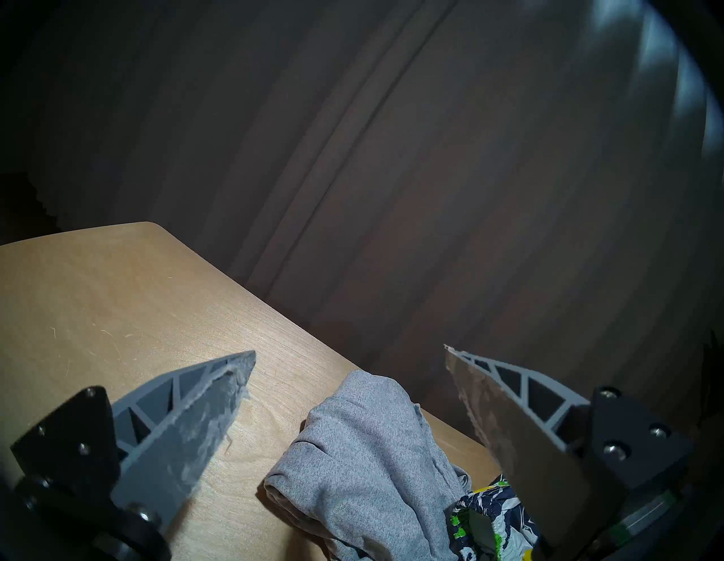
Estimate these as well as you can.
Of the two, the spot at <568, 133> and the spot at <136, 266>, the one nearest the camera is the spot at <136, 266>.
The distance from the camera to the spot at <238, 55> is 780 millimeters.
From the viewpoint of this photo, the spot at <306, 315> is 977 millimeters away.
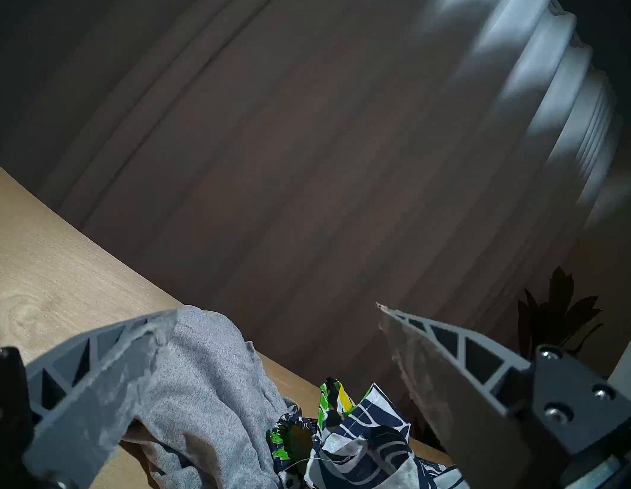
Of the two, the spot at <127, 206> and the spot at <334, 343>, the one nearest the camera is the spot at <127, 206>.
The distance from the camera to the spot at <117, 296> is 289 millimeters.
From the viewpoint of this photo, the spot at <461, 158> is 1100 millimeters away.
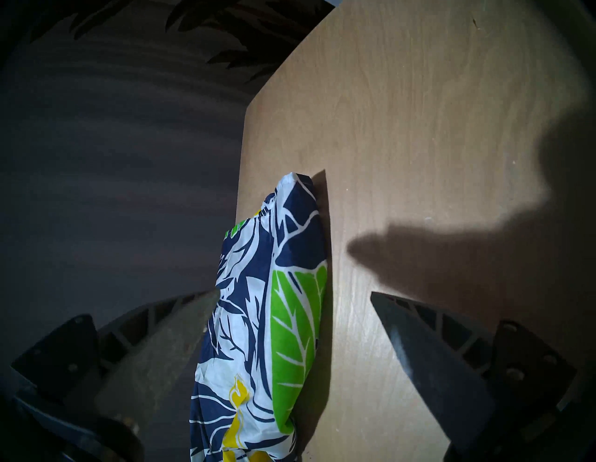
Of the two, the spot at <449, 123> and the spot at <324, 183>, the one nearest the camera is the spot at <449, 123>.
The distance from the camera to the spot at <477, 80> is 96 millimeters.
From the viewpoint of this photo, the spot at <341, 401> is 164 millimeters away.
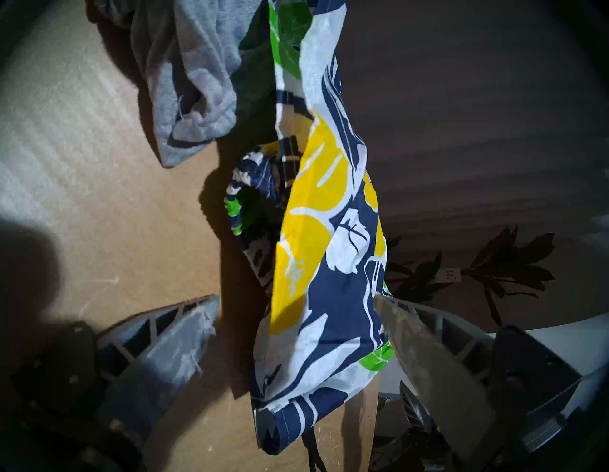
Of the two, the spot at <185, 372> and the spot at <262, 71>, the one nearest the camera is the spot at <185, 372>.
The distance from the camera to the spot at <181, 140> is 96 millimeters.
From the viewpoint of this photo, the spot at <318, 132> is 105 millimeters away.
